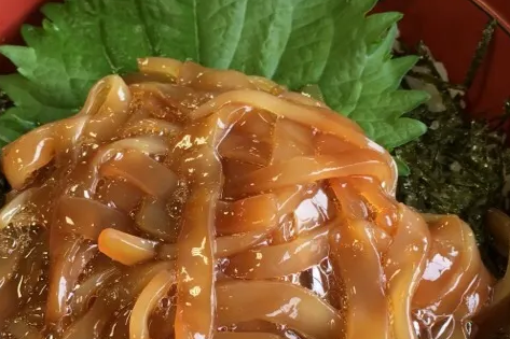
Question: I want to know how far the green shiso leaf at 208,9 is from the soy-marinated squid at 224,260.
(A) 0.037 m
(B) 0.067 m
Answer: B

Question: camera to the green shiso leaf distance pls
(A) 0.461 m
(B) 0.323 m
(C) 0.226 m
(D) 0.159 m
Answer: C

